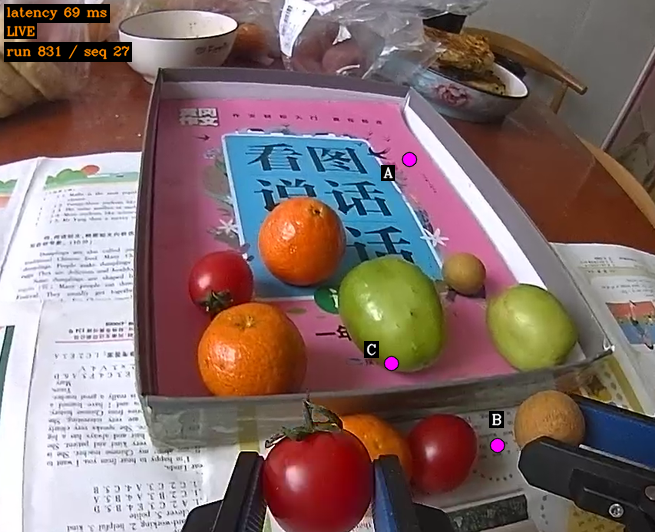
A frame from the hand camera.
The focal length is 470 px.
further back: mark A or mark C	mark A
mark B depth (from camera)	20.5 cm
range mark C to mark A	21.8 cm
